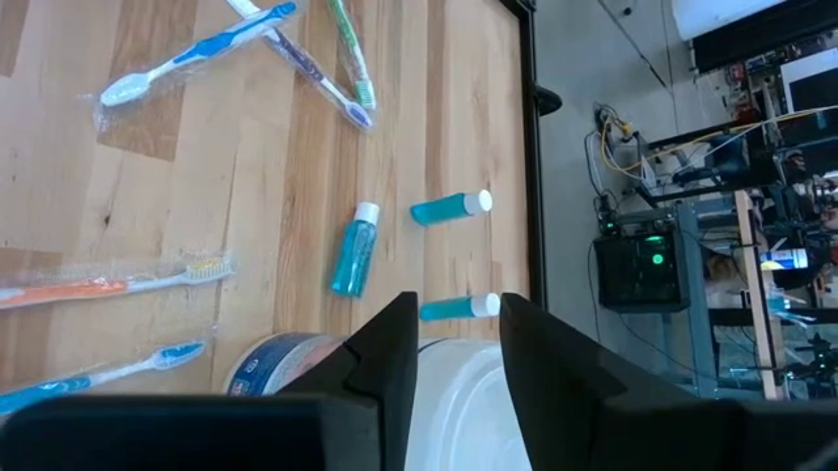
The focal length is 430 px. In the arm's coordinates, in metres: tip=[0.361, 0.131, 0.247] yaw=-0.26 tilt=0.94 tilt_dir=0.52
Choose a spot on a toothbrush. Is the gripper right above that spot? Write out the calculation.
Toothbrush: at (176, 355)
Going straight down, the gripper lands at: (167, 328)
Gap right in the image ≈ 0.007 m
Gap up in the image ≈ -0.017 m
Image right, in the arm's axes = (cos(yaw), sin(yaw)) = (cos(-0.26), sin(-0.26)) = (0.966, -0.257)
Image up, in the arm's axes = (-sin(yaw), cos(yaw)) = (0.257, 0.966)
Move = gap right × image right + gap up × image up = 0.007 × (0.966, -0.257) + (-0.017) × (0.257, 0.966) = (0.002, -0.018) m
Target = tip + move = (0.361, 0.131) + (0.002, -0.018) = (0.363, 0.113) m
Length of the move = √(0.002² + (-0.018)²) = 0.018 m
Lined up (within 0.02 m)? 0.018 < 0.02, so yes
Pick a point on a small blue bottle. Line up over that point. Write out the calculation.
Small blue bottle: at (362, 230)
Going straight down, the gripper lands at: (167, 328)
Gap right in the image ≈ 0.148 m
Gap up in the image ≈ 0.094 m
Image right, in the arm's axes = (cos(yaw), sin(yaw)) = (cos(-0.26), sin(-0.26)) = (0.966, -0.257)
Image up, in the arm's axes = (-sin(yaw), cos(yaw)) = (0.257, 0.966)
Move = gap right × image right + gap up × image up = 0.148 × (0.966, -0.257) + 0.094 × (0.257, 0.966) = (0.167, 0.053) m
Target = tip + move = (0.361, 0.131) + (0.167, 0.053) = (0.528, 0.184) m
Length of the move = √(0.167² + 0.053²) = 0.175 m
Lined up before the move (within 0.02 m)? 0.175 ≥ 0.02, so no
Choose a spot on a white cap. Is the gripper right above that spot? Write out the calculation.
White cap: at (478, 200)
Going straight down, the gripper lands at: (167, 328)
Gap right in the image ≈ 0.239 m
Gap up in the image ≈ 0.129 m
Image right, in the arm's axes = (cos(yaw), sin(yaw)) = (cos(-0.26), sin(-0.26)) = (0.966, -0.257)
Image up, in the arm's axes = (-sin(yaw), cos(yaw)) = (0.257, 0.966)
Move = gap right × image right + gap up × image up = 0.239 × (0.966, -0.257) + 0.129 × (0.257, 0.966) = (0.264, 0.063) m
Target = tip + move = (0.361, 0.131) + (0.264, 0.063) = (0.625, 0.194) m
Length of the move = √(0.264² + 0.063²) = 0.271 m
Lined up (within 0.02 m)? 0.271 ≥ 0.02, so no
